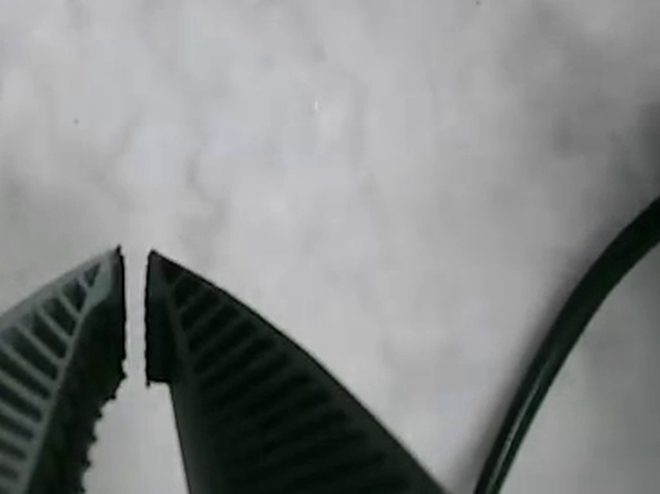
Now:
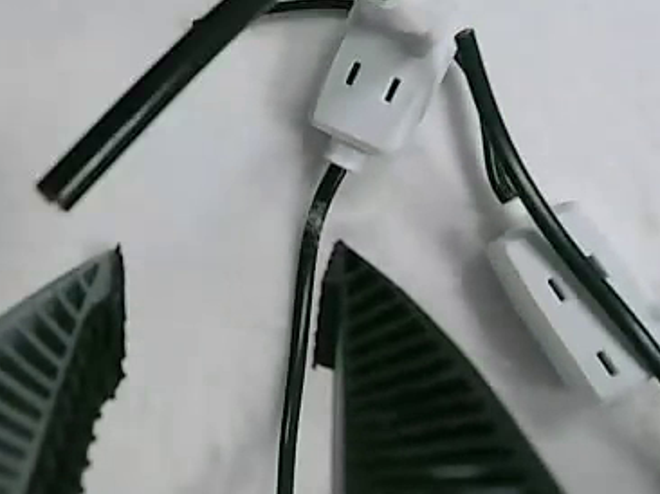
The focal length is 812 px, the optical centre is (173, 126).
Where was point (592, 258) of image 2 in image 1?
out of view
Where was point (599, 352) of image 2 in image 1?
out of view
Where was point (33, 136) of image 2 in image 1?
out of view
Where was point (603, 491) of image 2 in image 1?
out of view
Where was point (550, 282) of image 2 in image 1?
out of view
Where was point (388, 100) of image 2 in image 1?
out of view
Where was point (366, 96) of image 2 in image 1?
out of view
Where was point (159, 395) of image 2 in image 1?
out of view
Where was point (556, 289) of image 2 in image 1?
out of view
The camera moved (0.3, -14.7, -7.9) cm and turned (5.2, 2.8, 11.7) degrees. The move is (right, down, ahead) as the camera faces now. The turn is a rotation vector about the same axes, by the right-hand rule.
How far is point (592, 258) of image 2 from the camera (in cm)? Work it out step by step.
Match in image 1: out of view, so can't triangulate
Estimated depth ~ 21.9 cm
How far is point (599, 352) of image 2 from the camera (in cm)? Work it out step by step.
Match in image 1: out of view, so can't triangulate
Estimated depth ~ 21.6 cm
